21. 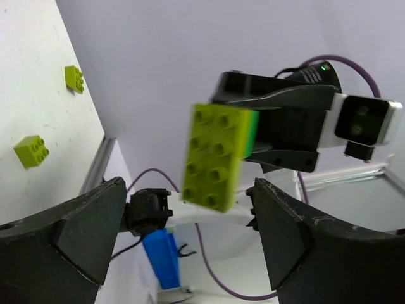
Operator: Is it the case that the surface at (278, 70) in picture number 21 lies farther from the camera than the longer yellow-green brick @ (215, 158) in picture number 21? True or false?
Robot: true
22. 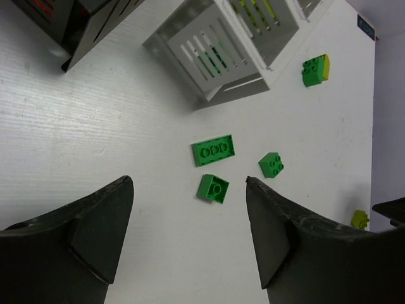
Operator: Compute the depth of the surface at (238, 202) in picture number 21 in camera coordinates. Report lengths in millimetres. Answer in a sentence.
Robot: The z-distance from the camera to the surface at (238, 202) in picture number 21 is 554 mm.
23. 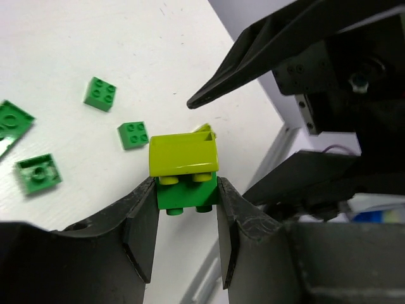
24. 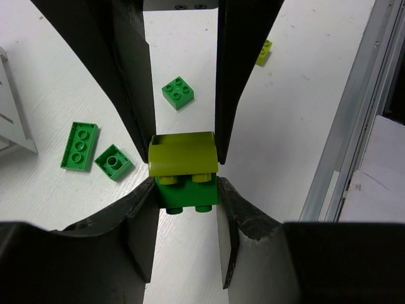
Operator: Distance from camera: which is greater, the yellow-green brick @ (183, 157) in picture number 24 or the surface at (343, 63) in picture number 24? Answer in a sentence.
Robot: Measured from the camera, the farther of the yellow-green brick @ (183, 157) in picture number 24 and the surface at (343, 63) in picture number 24 is the surface at (343, 63) in picture number 24.
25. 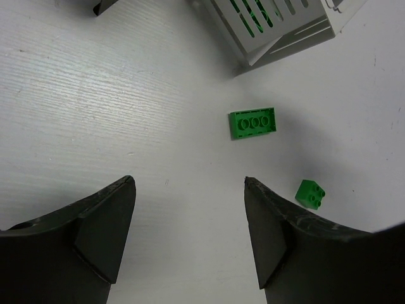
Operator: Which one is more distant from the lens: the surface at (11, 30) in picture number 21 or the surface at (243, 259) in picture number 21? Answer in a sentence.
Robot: Given the surface at (11, 30) in picture number 21 and the surface at (243, 259) in picture number 21, the farther one from the lens is the surface at (243, 259) in picture number 21.
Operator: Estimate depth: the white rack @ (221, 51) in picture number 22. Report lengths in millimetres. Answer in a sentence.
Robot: Along the camera's viewing axis, the white rack @ (221, 51) in picture number 22 is 245 mm out.
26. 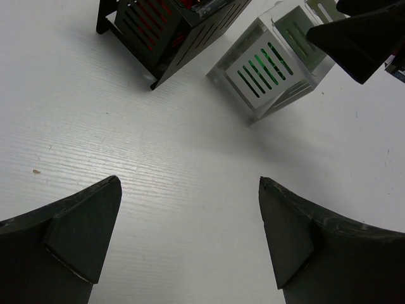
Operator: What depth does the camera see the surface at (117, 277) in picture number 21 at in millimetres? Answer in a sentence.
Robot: The range from the camera to the surface at (117, 277) in picture number 21 is 581 mm.
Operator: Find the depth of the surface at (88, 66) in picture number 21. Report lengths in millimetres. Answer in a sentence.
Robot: Looking through the camera, the surface at (88, 66) in picture number 21 is about 620 mm away.
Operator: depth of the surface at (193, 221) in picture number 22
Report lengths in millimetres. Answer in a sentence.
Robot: The camera depth at the surface at (193, 221) in picture number 22 is 340 mm.
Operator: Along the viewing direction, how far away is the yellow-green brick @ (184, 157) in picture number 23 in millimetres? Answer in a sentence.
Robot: The estimated depth of the yellow-green brick @ (184, 157) in picture number 23 from the camera is 114 mm.
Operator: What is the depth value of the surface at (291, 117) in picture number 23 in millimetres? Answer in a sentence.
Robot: Looking through the camera, the surface at (291, 117) in picture number 23 is about 718 mm away.
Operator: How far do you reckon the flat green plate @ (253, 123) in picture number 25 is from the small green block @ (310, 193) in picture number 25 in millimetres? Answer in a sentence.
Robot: distance from the flat green plate @ (253, 123) in picture number 25 to the small green block @ (310, 193) in picture number 25 is roughly 136 mm
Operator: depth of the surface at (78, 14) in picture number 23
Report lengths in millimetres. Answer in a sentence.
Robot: The surface at (78, 14) in picture number 23 sits 351 mm from the camera.
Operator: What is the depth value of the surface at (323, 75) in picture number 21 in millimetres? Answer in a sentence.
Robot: The camera sees the surface at (323, 75) in picture number 21 at a depth of 287 mm.
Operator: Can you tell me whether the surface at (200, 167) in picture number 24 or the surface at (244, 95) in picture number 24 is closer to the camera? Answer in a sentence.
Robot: Of the two, the surface at (200, 167) in picture number 24 and the surface at (244, 95) in picture number 24, the one nearest the camera is the surface at (200, 167) in picture number 24.
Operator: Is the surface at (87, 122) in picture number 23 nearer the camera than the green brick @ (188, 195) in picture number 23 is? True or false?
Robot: false
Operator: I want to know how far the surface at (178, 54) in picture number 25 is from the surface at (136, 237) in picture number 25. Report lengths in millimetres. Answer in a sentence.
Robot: A straight line from the surface at (178, 54) in picture number 25 to the surface at (136, 237) in picture number 25 would be 198 mm long.
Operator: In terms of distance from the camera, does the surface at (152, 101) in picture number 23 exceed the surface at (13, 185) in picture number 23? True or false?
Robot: true
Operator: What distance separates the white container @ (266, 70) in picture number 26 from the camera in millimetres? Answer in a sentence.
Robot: From the lens, the white container @ (266, 70) in picture number 26 is about 329 mm away.
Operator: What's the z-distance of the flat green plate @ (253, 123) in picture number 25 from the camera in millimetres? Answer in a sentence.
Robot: The flat green plate @ (253, 123) in picture number 25 appears at a camera distance of 312 mm.
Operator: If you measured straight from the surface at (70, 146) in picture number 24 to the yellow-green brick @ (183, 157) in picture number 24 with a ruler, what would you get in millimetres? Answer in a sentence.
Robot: The direct distance between the surface at (70, 146) in picture number 24 and the yellow-green brick @ (183, 157) in picture number 24 works out to 263 mm.
